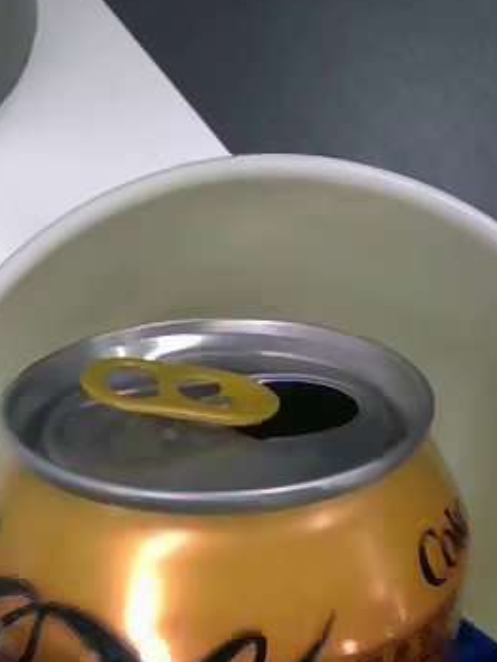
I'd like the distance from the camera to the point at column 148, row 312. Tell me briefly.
The point at column 148, row 312 lies at roughly 28.9 centimetres from the camera.
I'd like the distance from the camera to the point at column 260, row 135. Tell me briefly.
The point at column 260, row 135 lies at roughly 114.7 centimetres from the camera.
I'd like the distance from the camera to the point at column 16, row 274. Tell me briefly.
The point at column 16, row 274 lies at roughly 19.8 centimetres from the camera.
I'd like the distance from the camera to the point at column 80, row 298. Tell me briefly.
The point at column 80, row 298 lies at roughly 24.1 centimetres from the camera.
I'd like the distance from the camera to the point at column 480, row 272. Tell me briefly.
The point at column 480, row 272 lies at roughly 21.3 centimetres from the camera.
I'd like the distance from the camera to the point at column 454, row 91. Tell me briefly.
The point at column 454, row 91 lies at roughly 115.6 centimetres from the camera.
